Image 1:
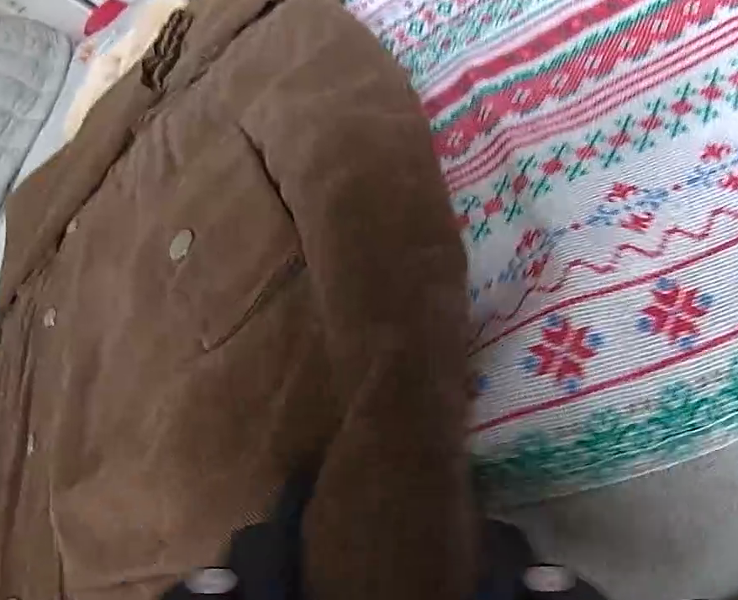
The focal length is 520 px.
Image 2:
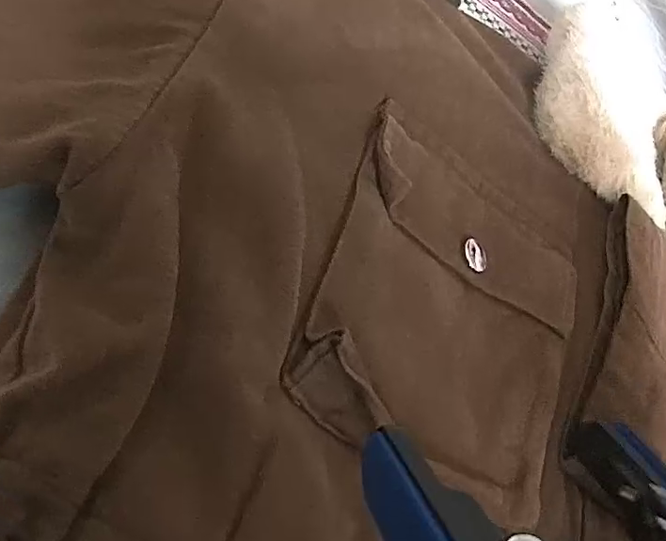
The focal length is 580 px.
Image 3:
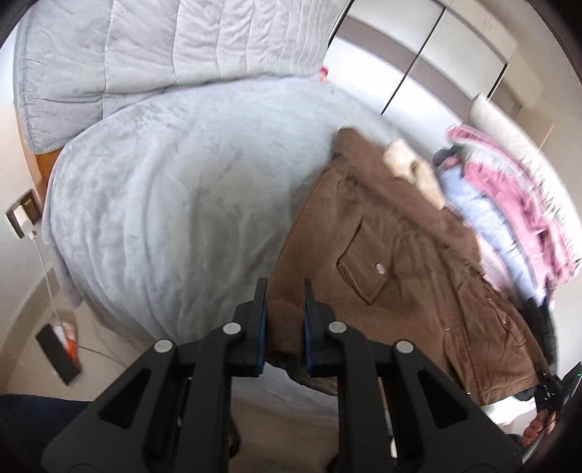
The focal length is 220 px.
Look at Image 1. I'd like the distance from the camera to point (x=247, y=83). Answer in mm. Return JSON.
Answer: {"answer_mm": 277}
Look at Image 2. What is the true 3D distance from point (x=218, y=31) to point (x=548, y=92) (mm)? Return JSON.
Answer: {"answer_mm": 202}
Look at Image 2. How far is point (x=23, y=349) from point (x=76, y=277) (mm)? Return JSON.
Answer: {"answer_mm": 24}
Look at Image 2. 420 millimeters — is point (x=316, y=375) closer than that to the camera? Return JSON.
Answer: {"answer": true}
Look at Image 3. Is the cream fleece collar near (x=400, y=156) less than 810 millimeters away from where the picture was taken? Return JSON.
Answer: {"answer": true}
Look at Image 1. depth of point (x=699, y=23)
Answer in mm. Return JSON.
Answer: {"answer_mm": 128}
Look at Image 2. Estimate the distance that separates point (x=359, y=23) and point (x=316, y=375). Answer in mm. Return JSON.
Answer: {"answer_mm": 160}
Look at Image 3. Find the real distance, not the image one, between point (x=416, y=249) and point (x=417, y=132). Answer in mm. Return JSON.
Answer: {"answer_mm": 2176}
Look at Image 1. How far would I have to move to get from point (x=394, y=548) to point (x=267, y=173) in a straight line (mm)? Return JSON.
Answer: {"answer_mm": 171}
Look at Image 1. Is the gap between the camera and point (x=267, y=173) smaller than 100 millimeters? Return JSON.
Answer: {"answer": false}
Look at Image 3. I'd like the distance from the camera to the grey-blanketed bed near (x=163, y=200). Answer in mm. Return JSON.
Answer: {"answer_mm": 237}
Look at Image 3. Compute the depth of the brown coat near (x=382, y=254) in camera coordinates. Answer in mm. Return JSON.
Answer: {"answer_mm": 293}
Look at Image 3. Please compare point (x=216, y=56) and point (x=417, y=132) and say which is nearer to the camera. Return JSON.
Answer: {"answer": "point (x=216, y=56)"}
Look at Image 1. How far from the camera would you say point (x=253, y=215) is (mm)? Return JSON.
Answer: {"answer_mm": 213}
